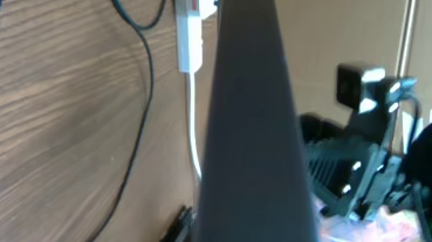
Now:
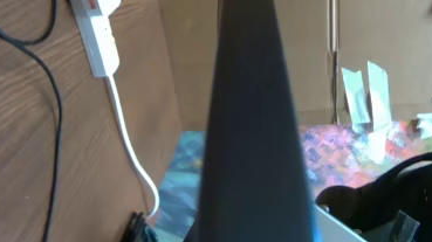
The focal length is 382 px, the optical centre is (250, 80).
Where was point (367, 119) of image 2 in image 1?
hidden
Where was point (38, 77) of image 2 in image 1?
[140, 58]
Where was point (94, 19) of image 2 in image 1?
[191, 19]
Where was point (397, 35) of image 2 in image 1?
out of view
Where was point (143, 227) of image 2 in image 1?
[189, 221]
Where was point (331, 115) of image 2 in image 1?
hidden
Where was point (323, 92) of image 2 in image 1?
hidden
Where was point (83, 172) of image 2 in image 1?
[155, 153]
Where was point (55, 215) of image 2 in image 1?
[128, 183]
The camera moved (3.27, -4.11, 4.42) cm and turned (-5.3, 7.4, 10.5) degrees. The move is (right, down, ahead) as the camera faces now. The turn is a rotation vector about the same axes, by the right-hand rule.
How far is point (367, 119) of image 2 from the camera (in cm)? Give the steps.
In image 1: hidden, so can't triangulate
Estimated depth ≈ 107.4 cm
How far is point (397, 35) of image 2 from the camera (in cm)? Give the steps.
In image 1: out of view, so can't triangulate
Estimated depth ≈ 96.4 cm
